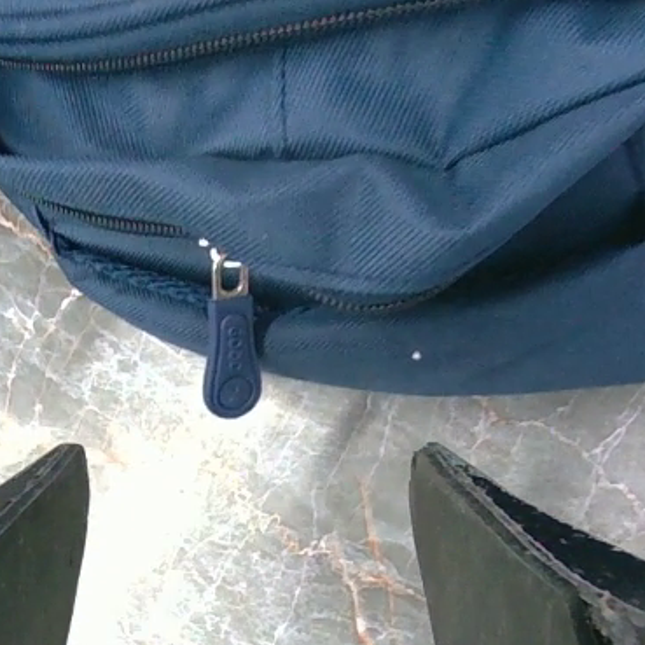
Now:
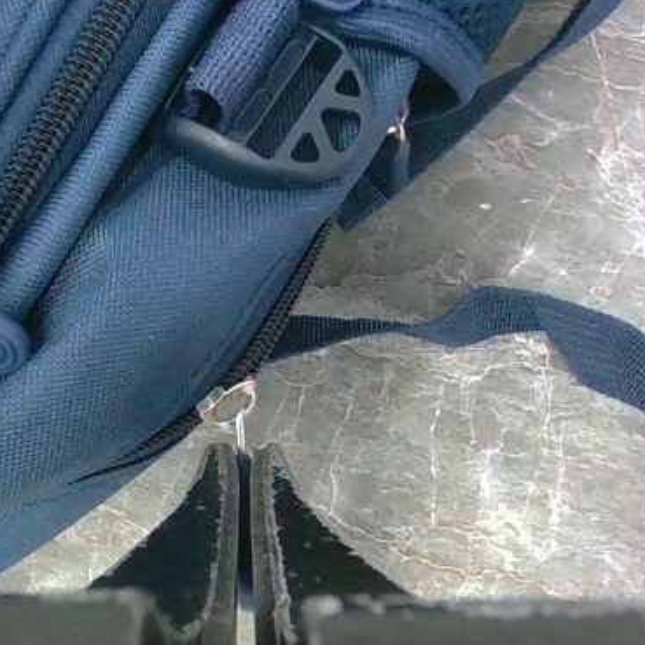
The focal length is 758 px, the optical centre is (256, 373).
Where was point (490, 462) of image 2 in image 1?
out of view
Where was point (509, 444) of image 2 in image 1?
out of view
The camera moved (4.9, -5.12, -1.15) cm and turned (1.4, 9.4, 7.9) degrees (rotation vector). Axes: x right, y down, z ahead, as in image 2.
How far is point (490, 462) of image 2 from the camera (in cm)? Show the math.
Same point in image 1: out of view, so can't triangulate
Depth by eye ≈ 22.6 cm
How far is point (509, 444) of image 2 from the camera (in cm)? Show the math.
Same point in image 1: out of view, so can't triangulate
Depth by eye ≈ 22.6 cm
